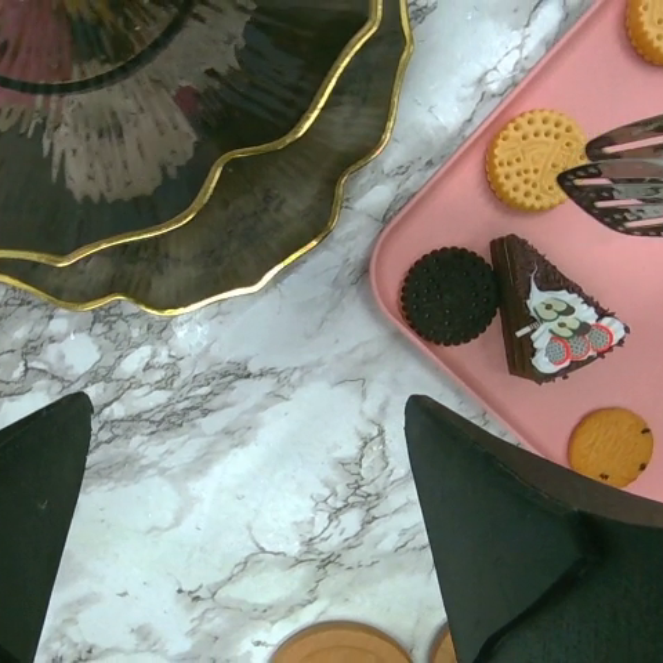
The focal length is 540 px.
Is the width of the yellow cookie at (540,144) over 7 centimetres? No
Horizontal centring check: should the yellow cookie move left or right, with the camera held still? left
